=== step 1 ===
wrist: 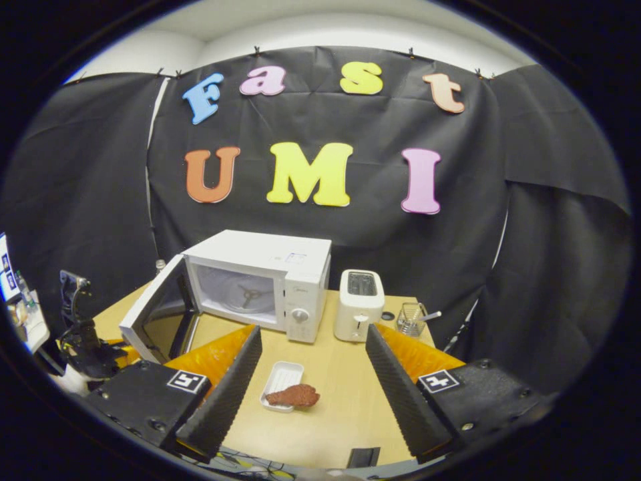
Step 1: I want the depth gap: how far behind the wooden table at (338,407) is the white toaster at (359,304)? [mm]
About 194 mm

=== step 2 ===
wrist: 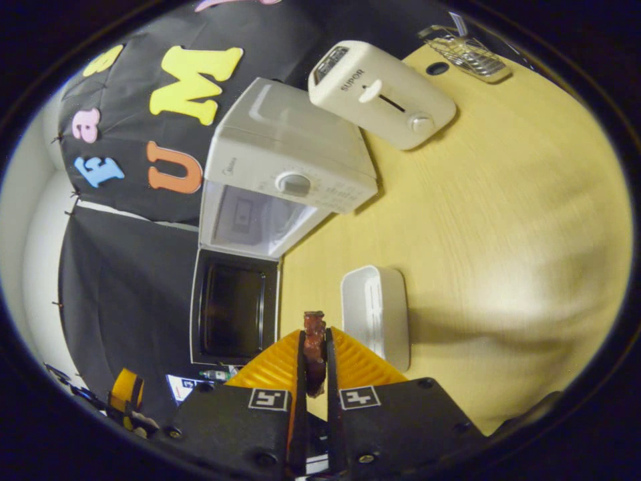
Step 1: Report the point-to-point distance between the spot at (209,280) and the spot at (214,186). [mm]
About 555 mm

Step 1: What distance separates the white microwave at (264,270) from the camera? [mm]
About 498 mm

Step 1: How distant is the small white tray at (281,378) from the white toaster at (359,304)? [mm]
About 289 mm

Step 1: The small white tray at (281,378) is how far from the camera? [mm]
About 401 mm

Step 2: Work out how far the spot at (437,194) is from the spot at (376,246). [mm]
About 124 mm

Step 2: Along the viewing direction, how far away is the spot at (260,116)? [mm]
About 218 mm

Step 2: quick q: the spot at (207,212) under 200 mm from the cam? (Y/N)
N

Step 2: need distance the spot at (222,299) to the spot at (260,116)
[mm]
About 470 mm

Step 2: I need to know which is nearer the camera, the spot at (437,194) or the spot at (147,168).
The spot at (437,194)

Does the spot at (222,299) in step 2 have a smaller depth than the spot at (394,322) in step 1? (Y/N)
Y

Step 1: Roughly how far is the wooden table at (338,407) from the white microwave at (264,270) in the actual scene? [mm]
About 410 mm

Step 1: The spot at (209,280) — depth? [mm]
About 638 mm

